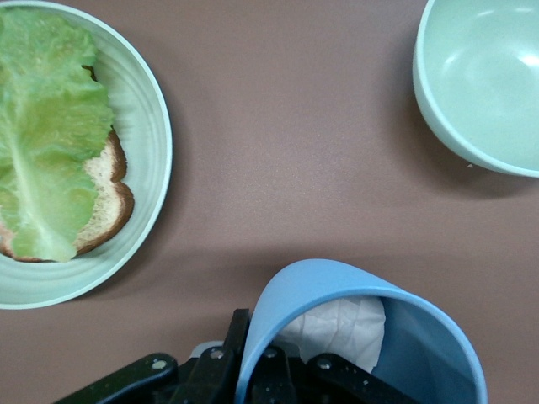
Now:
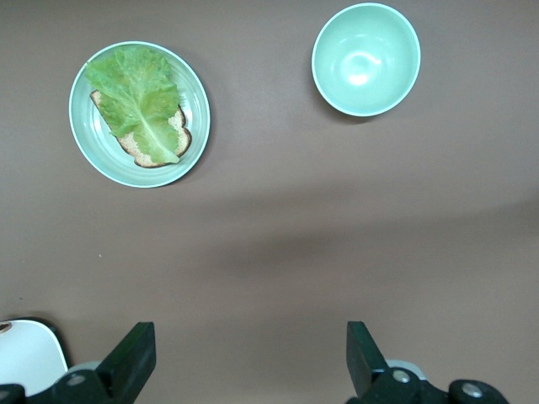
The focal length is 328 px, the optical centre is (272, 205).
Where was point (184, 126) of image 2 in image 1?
[121, 180]
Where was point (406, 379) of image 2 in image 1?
on the gripper
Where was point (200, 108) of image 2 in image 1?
[159, 144]
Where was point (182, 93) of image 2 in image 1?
[127, 115]
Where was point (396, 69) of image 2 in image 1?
out of view
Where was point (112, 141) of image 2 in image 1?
out of view
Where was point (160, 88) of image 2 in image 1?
[66, 92]
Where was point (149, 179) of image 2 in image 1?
[32, 287]
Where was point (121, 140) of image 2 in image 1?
out of view
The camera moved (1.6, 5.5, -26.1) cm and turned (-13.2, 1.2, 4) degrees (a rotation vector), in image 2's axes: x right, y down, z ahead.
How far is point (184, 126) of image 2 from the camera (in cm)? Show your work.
Match in image 1: (121, 180)
Lens distortion: small
Corrected for the turn = (121, 180) rotated by (13.2, -1.2, -4) degrees = (102, 112)
Shift in x = 102 - 184 = -82 px
Pixels from centre = 102 - 272 = -170 px
Depth = (focal length * move right - pixels from centre * move ahead) / shift = (328 * 1.6 - (-170) * (-26.1)) / (-82) = (524.8 - 4437) / (-82) = -3912.2 / (-82) = 47.7 cm
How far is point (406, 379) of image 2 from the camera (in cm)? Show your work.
Match in image 1: it moves with the camera, so can't triangulate
Depth ≈ 10.1 cm
